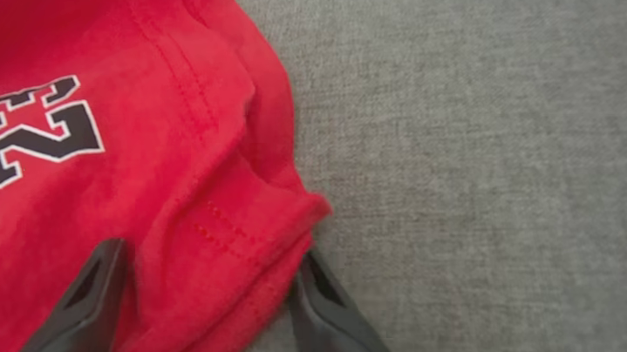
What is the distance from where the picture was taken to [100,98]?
13.5 centimetres

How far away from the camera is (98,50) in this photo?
15.6 centimetres

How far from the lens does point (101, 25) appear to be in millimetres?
159

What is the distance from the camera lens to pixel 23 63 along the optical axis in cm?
14.9
